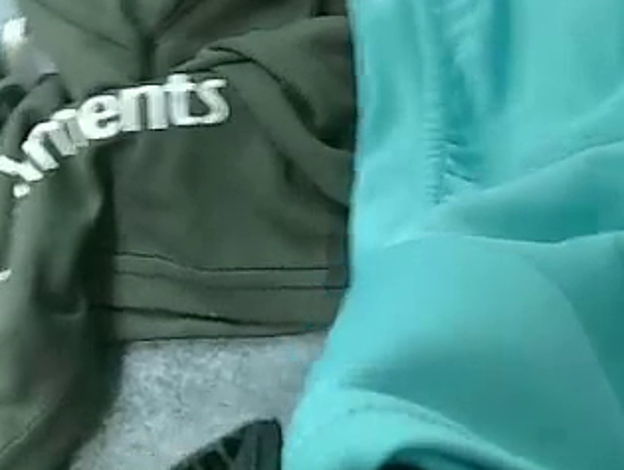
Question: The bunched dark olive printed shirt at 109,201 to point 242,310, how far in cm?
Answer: 5.4

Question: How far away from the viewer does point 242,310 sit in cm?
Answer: 28.7

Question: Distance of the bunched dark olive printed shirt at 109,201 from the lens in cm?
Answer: 28.8

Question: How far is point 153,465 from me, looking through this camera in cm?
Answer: 29.4

